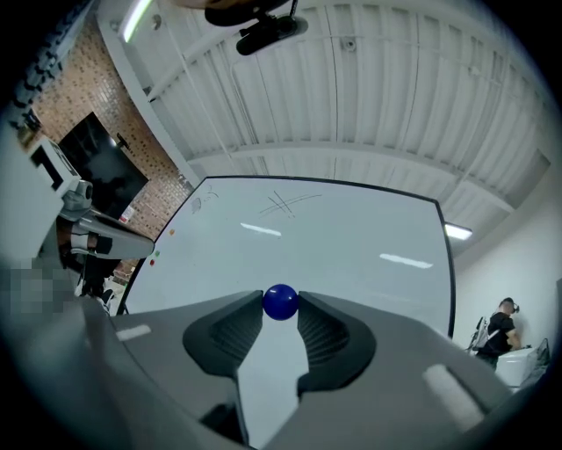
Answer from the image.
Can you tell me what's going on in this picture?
A gripper holds a small round blue object in front of a large, mostly blank whiteboard in a room with a white ribbed ceiling, while a person in dark clothing is off to the right.

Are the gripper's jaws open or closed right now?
The gripper is nearly closed, with its fingertips around a round blue object.

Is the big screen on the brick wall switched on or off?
It looks off.

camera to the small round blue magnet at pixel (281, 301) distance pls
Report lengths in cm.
10.3 cm

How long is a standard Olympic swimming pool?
50 metres

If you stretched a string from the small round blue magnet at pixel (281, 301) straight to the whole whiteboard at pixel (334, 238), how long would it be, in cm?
28.8 cm

